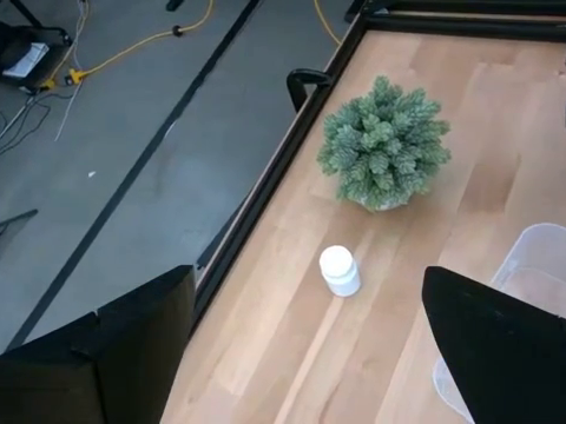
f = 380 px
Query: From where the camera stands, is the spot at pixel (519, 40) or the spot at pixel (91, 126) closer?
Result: The spot at pixel (519, 40).
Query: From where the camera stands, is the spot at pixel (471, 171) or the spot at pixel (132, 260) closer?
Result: The spot at pixel (471, 171).
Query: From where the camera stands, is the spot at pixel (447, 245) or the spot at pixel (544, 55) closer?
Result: The spot at pixel (447, 245).
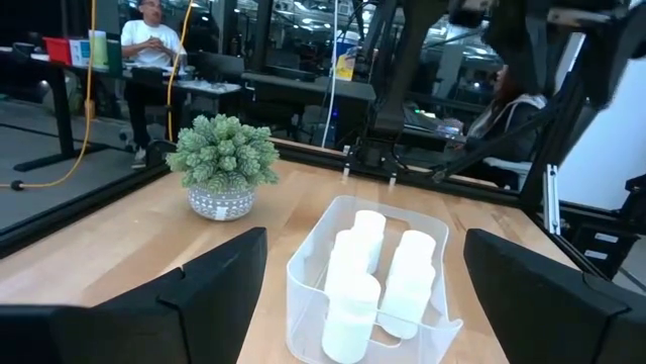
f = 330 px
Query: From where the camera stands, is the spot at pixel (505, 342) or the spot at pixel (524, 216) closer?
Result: The spot at pixel (505, 342).
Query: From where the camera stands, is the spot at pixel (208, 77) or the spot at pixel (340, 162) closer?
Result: The spot at pixel (340, 162).
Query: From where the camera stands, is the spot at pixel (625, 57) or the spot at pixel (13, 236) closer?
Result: The spot at pixel (625, 57).
